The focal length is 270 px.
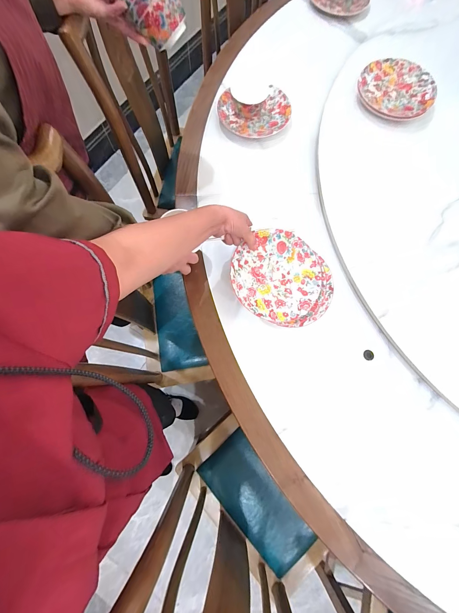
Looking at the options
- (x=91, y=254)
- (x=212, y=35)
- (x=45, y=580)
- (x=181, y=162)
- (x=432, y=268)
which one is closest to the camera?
(x=45, y=580)

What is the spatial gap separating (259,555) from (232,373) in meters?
0.57

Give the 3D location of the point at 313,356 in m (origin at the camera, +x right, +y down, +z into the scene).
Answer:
(0.183, 0.108, 0.579)

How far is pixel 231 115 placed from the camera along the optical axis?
73.3 centimetres

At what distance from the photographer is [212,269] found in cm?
63.4

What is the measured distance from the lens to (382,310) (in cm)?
59.2

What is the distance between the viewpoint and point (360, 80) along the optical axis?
726 millimetres

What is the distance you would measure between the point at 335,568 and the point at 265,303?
1158 millimetres

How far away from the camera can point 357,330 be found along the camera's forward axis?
60.0cm

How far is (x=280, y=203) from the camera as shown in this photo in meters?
0.72

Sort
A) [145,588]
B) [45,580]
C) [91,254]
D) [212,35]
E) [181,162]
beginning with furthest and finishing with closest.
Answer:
[212,35] → [181,162] → [145,588] → [91,254] → [45,580]

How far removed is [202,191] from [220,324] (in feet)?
1.17

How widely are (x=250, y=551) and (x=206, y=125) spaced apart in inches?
47.05

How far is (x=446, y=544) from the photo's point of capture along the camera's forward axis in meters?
0.51

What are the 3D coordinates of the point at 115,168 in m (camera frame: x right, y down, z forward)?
(-0.648, -0.782, 1.511)

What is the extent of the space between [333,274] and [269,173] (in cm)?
32.8

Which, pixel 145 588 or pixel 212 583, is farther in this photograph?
pixel 212 583

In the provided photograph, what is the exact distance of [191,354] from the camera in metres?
0.86

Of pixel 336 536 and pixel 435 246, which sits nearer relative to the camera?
pixel 336 536

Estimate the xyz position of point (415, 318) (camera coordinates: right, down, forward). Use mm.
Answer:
(408, 26, 583)

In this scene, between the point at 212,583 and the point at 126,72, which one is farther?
the point at 126,72

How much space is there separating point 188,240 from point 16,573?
41.0 cm

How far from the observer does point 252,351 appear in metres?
0.59
